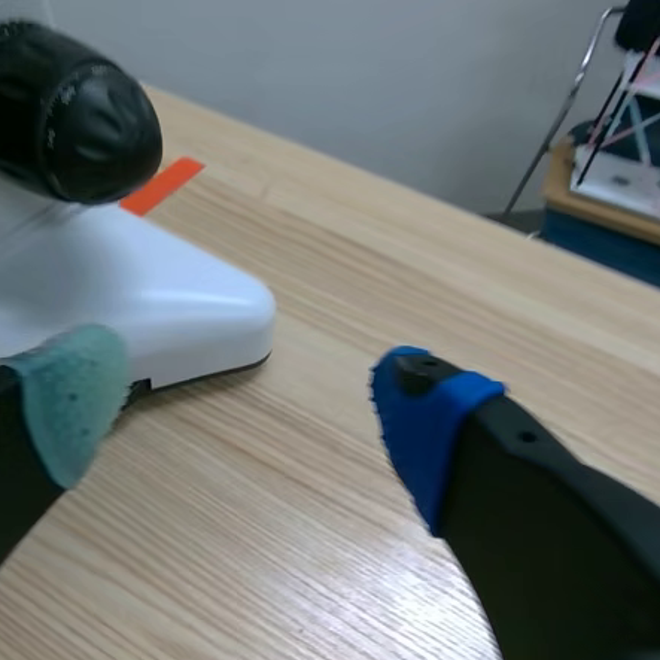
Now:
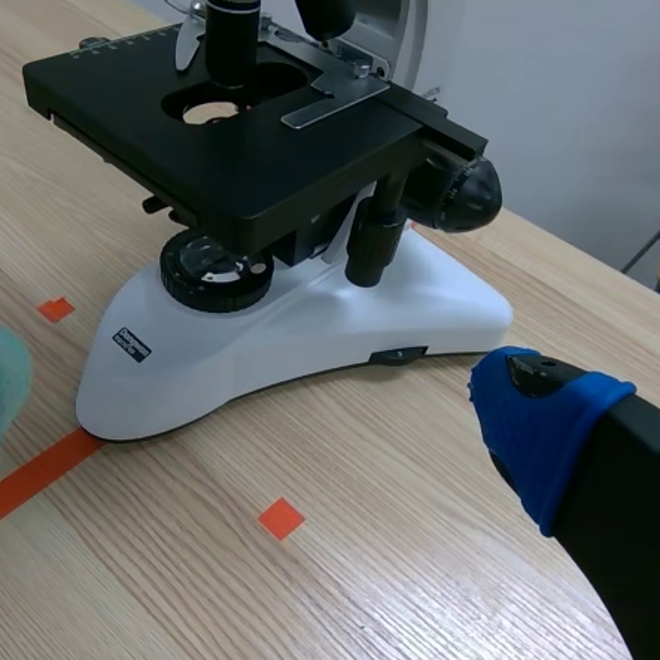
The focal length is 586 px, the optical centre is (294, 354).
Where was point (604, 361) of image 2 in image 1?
[433, 338]
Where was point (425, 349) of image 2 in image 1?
[149, 382]
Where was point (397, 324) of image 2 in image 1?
hidden
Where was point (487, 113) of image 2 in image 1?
[340, 41]
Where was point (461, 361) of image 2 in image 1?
[223, 383]
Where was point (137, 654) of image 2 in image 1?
out of view
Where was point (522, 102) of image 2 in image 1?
[374, 22]
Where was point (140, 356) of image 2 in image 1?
out of view
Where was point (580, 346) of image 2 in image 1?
[400, 323]
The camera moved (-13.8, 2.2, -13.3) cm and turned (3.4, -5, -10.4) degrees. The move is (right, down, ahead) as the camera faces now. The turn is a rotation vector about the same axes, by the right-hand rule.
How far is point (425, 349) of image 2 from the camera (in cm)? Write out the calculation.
Same point in image 1: (149, 382)
Lens distortion: small
Corrected for the turn = (149, 382) rotated by (-3.4, 5, 10.4) degrees = (196, 394)
Disparity in x = 196 - 425 = -229 px
Pixels from centre = 196 - 294 = -98 px
Depth = (focal length * move right - pixels from centre * move ahead) / disparity = (586 * (-13.8) - (-98) * (-13.3)) / (-229) = (-8086.8 - 1303.4) / (-229) = -9390.2 / (-229) = 41.0 cm
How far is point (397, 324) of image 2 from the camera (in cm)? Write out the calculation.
Same point in image 1: hidden, so can't triangulate
Depth by eye: about 37.8 cm
